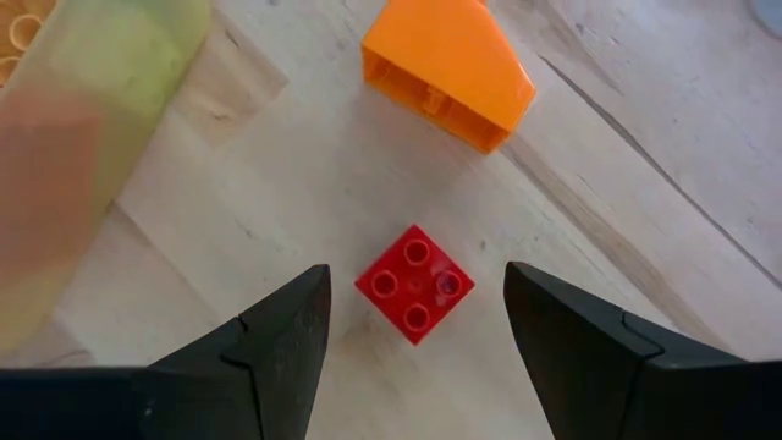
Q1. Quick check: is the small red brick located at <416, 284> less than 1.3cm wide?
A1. no

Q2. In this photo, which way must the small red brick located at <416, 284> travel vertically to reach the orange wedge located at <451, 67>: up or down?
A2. up

